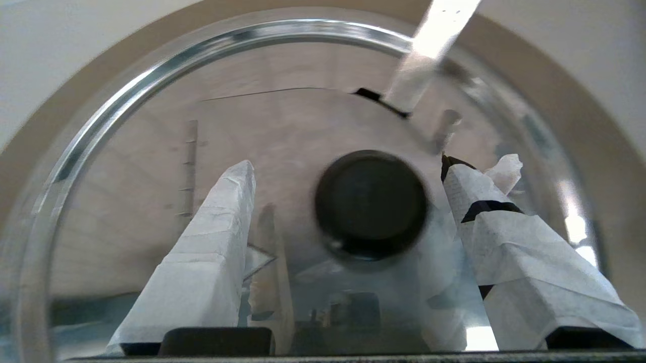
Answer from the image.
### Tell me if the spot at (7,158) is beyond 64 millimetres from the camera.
Yes

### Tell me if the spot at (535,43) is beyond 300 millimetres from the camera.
No

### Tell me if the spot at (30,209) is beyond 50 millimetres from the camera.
Yes

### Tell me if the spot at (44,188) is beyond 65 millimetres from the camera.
Yes

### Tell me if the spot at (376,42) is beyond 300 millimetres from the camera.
No

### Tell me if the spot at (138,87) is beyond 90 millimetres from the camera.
Yes

